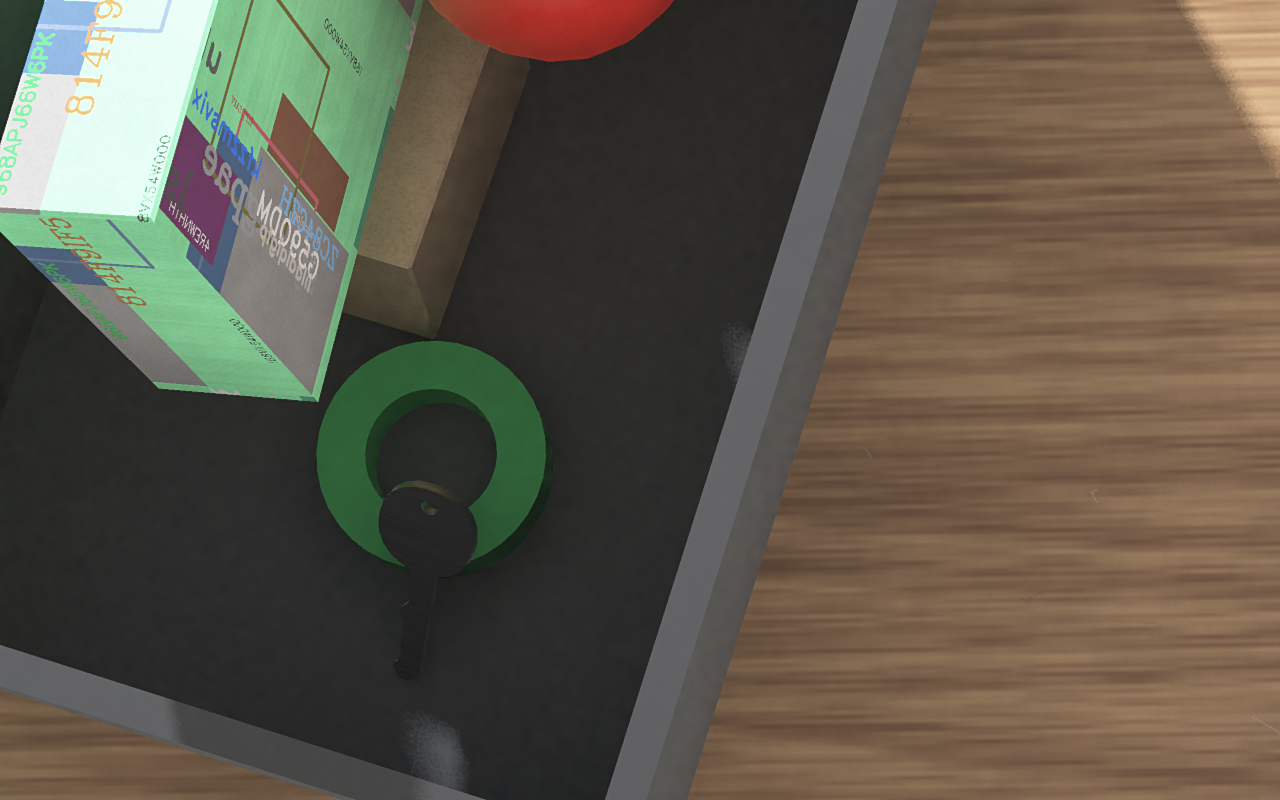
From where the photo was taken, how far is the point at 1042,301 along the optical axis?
799 mm

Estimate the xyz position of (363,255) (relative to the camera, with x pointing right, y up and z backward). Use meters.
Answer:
(-0.063, 0.033, -0.743)

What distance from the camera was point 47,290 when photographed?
2.667ft

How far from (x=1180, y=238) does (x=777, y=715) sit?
0.15 metres

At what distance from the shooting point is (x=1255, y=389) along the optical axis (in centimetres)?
79.1

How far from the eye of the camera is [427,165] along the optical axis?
74.8 centimetres

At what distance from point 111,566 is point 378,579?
6.7 cm

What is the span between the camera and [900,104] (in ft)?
2.61

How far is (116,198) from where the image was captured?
630 mm

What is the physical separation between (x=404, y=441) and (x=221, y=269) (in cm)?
15.3

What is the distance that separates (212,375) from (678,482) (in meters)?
0.14

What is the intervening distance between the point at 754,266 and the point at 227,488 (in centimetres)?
14.2

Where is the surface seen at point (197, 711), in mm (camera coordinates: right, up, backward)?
(-92, -65, -673)

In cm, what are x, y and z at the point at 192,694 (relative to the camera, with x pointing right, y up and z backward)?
(-11.0, -7.2, -79.2)

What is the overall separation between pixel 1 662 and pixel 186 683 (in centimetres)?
11.8

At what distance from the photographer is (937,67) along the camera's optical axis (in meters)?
0.81

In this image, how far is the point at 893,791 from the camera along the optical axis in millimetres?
780

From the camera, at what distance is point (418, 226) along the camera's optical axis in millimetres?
744
